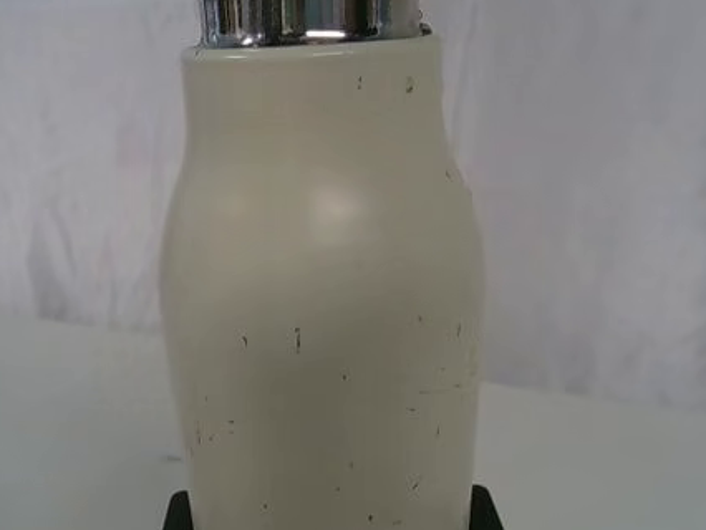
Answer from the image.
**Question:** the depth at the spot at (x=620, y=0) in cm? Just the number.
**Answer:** 46.8

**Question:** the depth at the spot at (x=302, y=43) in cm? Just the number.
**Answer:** 10.6

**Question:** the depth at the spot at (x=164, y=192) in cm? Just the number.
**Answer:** 61.9

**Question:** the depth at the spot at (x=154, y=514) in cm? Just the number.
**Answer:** 35.1

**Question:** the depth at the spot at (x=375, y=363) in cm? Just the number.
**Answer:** 11.3

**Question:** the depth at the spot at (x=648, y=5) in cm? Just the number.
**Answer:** 46.4

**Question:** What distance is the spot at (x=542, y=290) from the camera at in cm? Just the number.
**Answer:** 53.5

